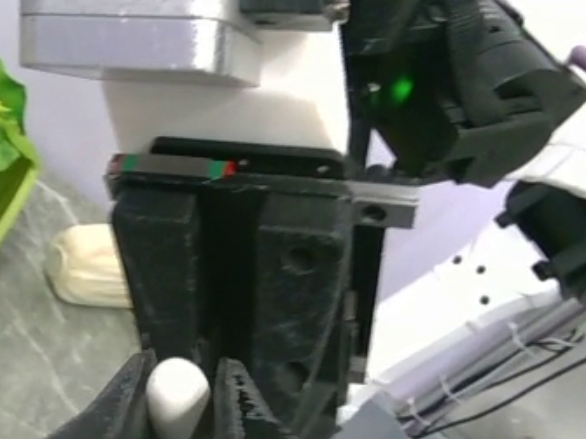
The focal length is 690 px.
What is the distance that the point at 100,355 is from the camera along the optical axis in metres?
0.615

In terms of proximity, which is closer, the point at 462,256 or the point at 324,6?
the point at 324,6

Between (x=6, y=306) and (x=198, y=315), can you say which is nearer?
(x=198, y=315)

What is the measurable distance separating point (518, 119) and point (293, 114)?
130mm

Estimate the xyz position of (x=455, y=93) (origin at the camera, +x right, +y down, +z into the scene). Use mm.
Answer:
(57, -44, 258)

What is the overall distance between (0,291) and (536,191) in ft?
1.456

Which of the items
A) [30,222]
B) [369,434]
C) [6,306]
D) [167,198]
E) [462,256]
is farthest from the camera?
[369,434]

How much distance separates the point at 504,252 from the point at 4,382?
39.6cm

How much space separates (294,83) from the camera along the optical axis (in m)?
0.157

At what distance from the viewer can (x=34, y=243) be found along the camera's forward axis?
658 millimetres

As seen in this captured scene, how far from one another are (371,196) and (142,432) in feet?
0.292

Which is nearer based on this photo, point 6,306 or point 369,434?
point 6,306

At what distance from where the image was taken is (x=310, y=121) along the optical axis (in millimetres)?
164

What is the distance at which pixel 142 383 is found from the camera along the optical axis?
4.73 inches

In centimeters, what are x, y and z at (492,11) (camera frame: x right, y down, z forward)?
(7.5, -7.9, 28.0)

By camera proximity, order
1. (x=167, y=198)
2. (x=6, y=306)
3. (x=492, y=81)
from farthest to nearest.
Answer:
(x=6, y=306) > (x=492, y=81) > (x=167, y=198)

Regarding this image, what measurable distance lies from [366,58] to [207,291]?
0.366ft

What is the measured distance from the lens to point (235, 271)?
0.578 feet

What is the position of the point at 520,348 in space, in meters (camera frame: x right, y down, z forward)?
(0.262, 0.152, 0.815)

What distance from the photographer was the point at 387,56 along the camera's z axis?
10.36 inches

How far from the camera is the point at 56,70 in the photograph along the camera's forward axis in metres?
0.135

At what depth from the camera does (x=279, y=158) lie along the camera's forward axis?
0.173 metres

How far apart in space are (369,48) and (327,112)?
0.069m
